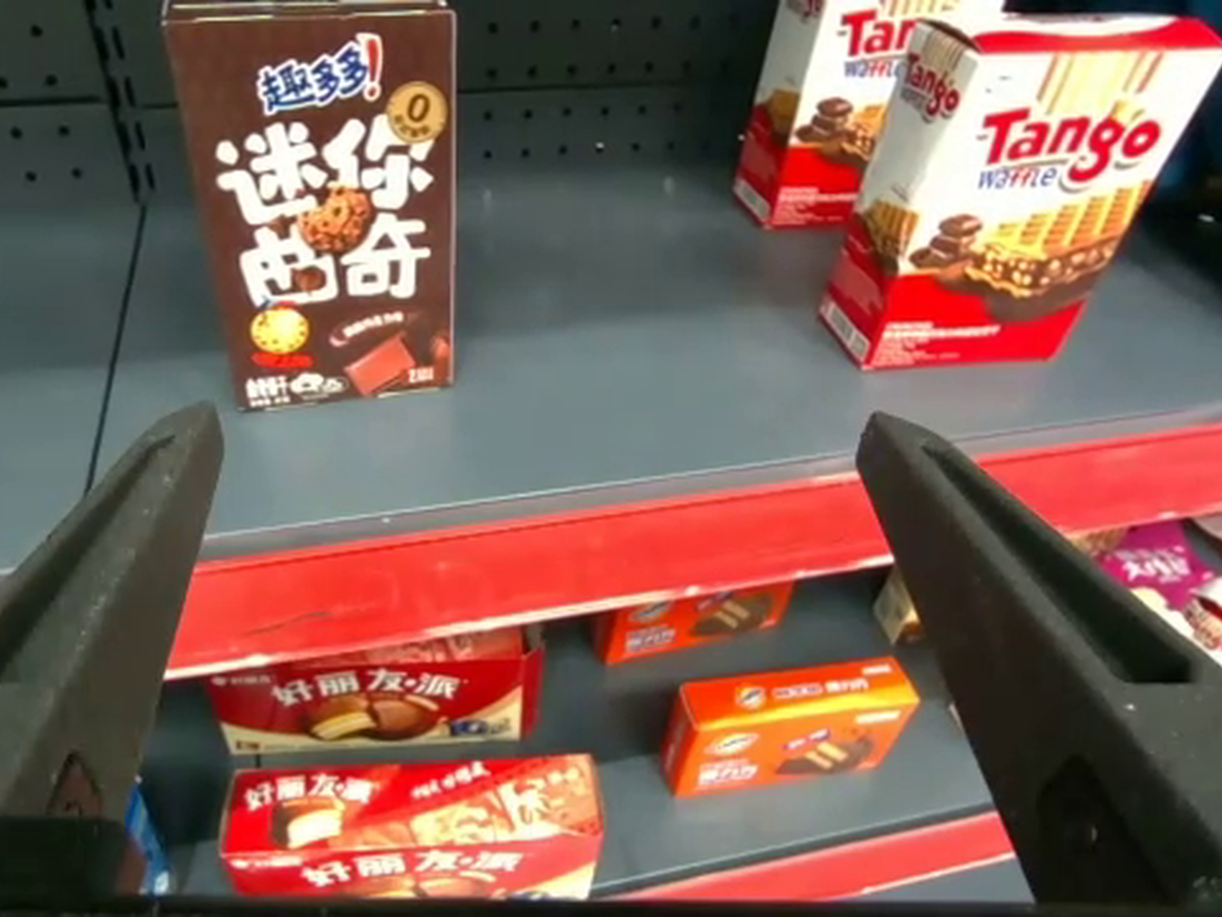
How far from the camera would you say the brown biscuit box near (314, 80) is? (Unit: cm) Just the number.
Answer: 23.8
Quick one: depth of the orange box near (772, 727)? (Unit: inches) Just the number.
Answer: 20.3
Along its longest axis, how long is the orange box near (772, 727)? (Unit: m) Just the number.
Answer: 0.150
